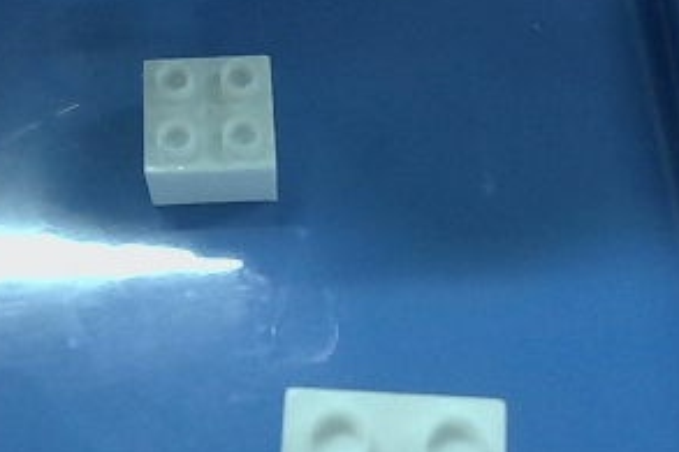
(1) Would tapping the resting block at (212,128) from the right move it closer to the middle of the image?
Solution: no
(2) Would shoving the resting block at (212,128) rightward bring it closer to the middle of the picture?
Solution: yes
